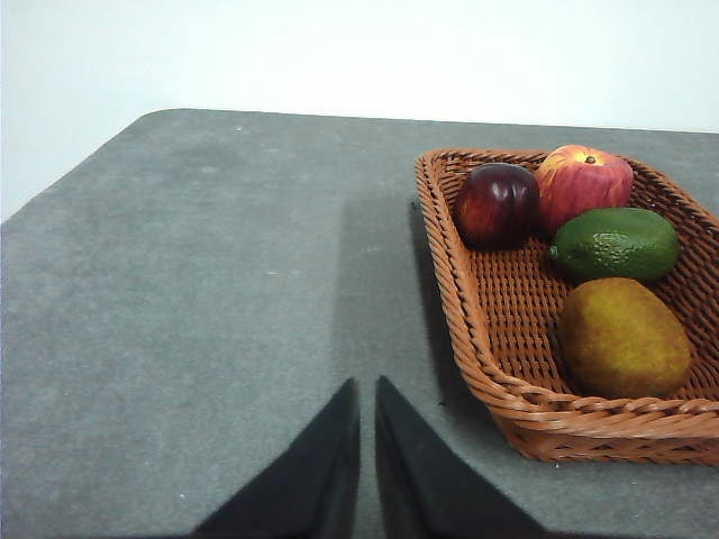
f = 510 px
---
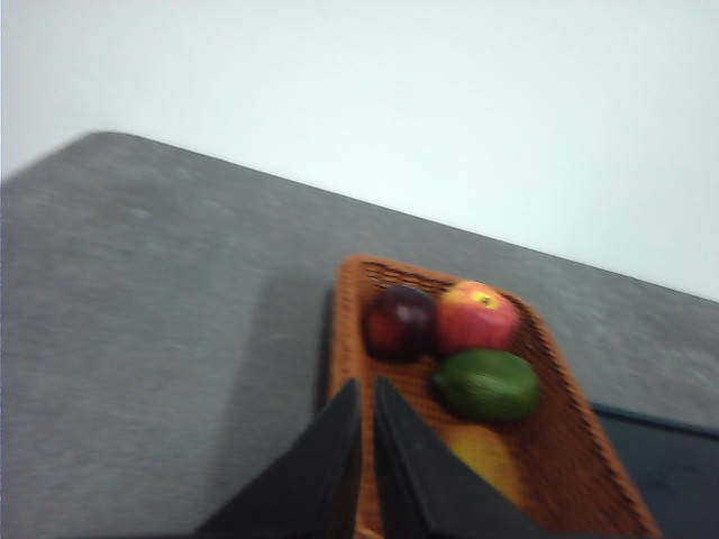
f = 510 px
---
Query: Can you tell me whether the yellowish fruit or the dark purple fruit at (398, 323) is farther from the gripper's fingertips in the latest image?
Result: dark purple fruit
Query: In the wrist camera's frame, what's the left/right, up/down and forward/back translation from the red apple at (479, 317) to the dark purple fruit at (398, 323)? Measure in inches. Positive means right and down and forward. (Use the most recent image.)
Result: (-2.6, +0.2, -0.5)
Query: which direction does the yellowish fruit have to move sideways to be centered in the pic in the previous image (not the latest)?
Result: left
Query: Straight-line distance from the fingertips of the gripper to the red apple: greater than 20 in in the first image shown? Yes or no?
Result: no
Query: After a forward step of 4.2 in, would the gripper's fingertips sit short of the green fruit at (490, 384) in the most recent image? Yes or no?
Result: yes
